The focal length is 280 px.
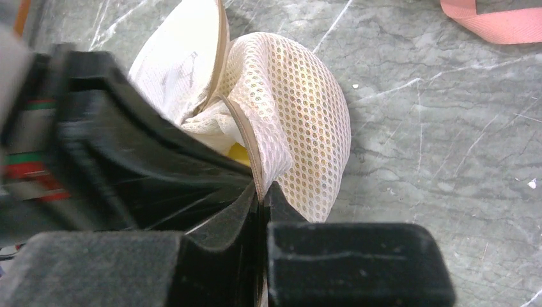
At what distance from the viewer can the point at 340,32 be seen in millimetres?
232

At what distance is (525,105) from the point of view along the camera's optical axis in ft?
0.59

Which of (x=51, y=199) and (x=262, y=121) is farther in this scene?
(x=262, y=121)

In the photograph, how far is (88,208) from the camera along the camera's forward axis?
0.11 meters

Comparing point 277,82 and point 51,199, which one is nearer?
point 51,199

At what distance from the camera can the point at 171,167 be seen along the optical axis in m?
0.13

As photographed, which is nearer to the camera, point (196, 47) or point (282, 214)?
point (282, 214)

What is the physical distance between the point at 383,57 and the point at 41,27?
20.02 inches

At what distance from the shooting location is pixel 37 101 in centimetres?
9.9

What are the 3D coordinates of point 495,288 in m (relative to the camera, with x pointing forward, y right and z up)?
(0.184, 0.147, -0.091)

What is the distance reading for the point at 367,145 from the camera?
221 millimetres

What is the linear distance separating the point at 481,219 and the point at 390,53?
136 mm

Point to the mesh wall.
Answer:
(300, 109)

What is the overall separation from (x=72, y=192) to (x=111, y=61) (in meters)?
0.06

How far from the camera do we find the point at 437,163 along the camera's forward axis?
20.0 cm

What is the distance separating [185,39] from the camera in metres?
0.27

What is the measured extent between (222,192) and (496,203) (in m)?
0.18

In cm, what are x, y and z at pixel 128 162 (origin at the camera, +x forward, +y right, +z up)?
(10.7, -5.8, -0.4)
